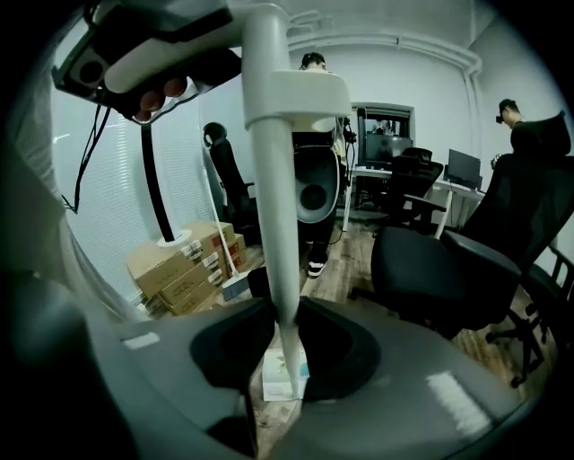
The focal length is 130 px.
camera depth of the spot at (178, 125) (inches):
30.9
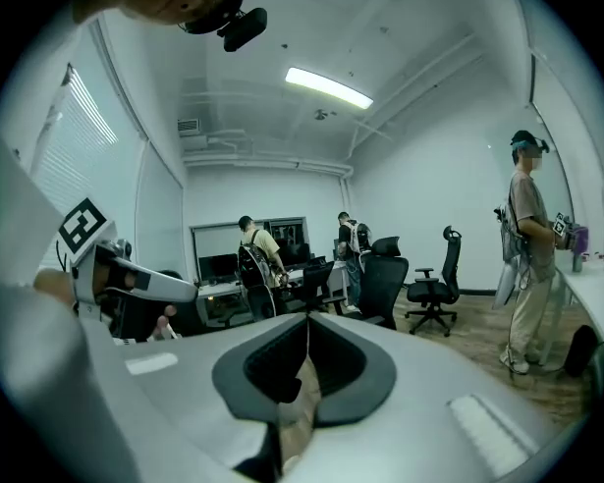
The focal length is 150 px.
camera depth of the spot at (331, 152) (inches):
131.2
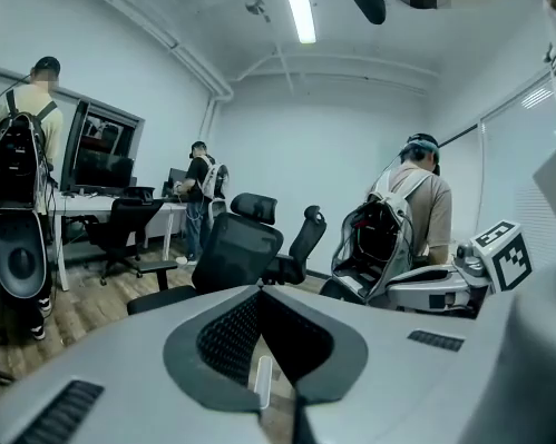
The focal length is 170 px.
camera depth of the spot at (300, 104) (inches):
99.6
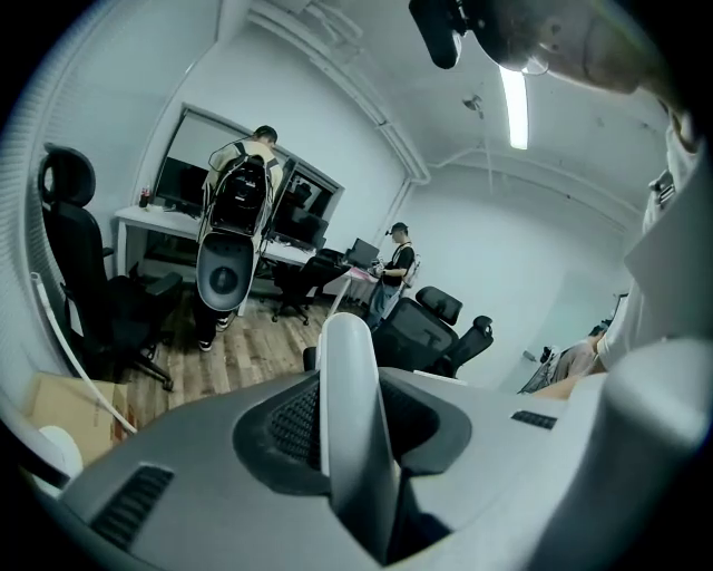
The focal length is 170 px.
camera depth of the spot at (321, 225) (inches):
81.5
